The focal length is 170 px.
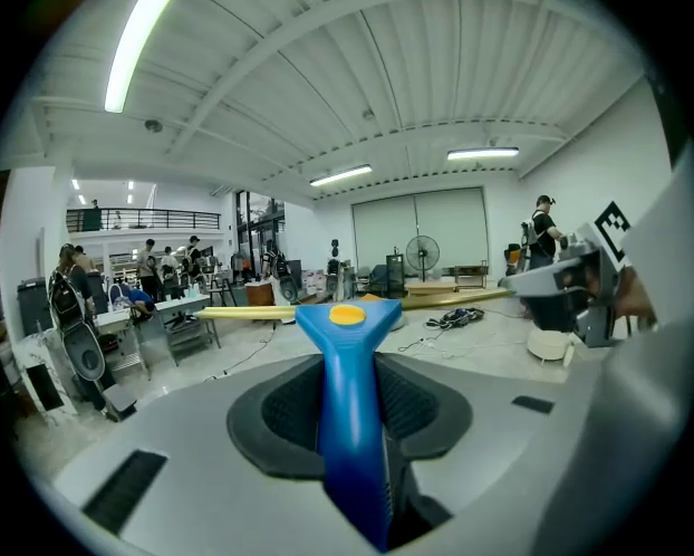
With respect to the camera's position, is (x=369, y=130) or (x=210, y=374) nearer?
(x=210, y=374)

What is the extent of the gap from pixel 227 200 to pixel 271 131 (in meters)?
4.837

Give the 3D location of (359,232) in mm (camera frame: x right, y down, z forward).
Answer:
(367, -1299, 4693)

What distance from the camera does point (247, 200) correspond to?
4.921m

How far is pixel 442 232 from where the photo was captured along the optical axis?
3.844 metres

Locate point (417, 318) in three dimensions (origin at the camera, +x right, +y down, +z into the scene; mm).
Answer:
(1160, 672, 2593)

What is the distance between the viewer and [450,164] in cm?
291.1

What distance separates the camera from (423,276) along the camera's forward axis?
12.305 ft

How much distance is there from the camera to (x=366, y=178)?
3621 mm

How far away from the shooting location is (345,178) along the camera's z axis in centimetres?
355.3

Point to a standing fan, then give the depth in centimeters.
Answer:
(422, 255), 367.7 centimeters

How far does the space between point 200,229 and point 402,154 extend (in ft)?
21.151

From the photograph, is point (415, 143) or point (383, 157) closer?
point (415, 143)

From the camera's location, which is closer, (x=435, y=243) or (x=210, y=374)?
(x=210, y=374)

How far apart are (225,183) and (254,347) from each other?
287.7 cm

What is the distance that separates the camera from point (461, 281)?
3.644 metres

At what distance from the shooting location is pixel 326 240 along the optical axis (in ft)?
16.327

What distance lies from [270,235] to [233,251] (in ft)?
4.936
